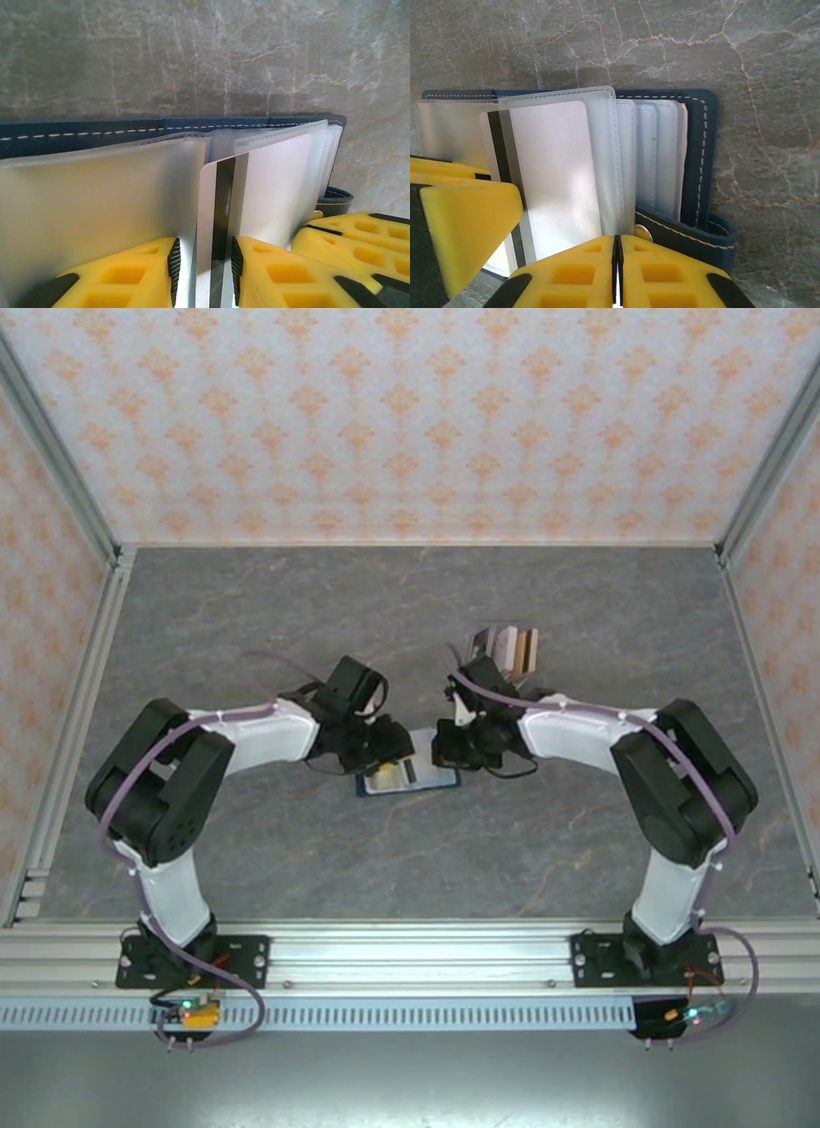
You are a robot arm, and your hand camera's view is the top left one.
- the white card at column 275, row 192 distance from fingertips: 1.3 inches
